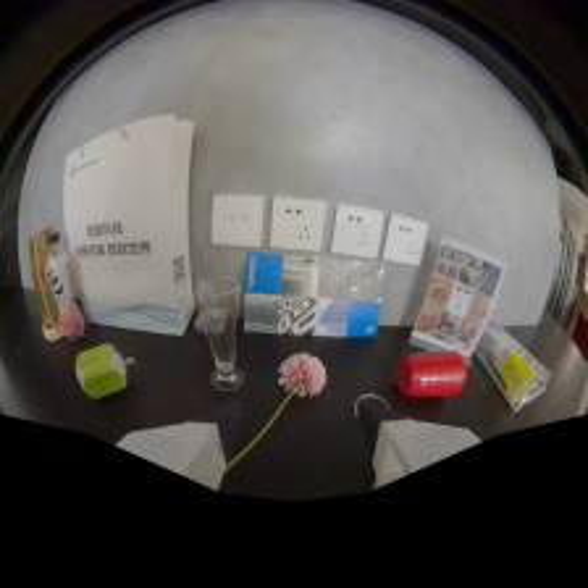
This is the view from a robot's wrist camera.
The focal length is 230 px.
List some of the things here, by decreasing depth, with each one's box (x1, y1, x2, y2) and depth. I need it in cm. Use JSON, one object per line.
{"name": "blue and white box", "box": [244, 252, 386, 339], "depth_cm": 39.3}
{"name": "white wall socket", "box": [383, 215, 428, 265], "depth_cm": 38.5}
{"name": "white wall socket", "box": [331, 205, 383, 257], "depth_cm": 37.3}
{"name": "white wall socket", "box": [270, 197, 326, 252], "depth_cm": 36.8}
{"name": "white wall socket", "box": [213, 194, 265, 247], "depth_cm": 36.0}
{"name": "pink flower", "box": [278, 352, 328, 396], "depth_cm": 28.2}
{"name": "red cylinder", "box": [396, 352, 467, 396], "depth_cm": 25.1}
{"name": "white paper bag", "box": [63, 116, 194, 333], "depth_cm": 23.1}
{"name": "clear glass vase", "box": [197, 276, 244, 391], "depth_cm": 21.8}

